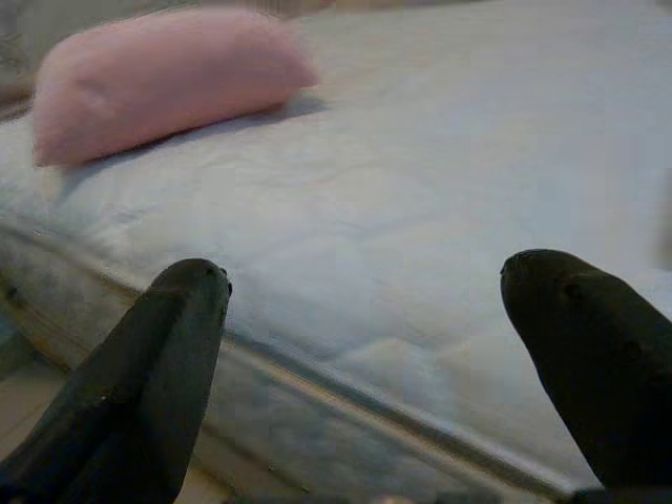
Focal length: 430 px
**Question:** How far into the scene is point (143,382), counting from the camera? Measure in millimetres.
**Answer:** 61 millimetres

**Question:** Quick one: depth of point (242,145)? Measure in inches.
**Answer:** 22.0 inches

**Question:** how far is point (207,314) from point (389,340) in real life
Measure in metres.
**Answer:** 0.245 metres

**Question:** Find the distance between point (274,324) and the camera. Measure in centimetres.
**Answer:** 36.7 centimetres

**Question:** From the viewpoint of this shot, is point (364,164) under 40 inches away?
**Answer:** Yes

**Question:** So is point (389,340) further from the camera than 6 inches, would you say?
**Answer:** Yes

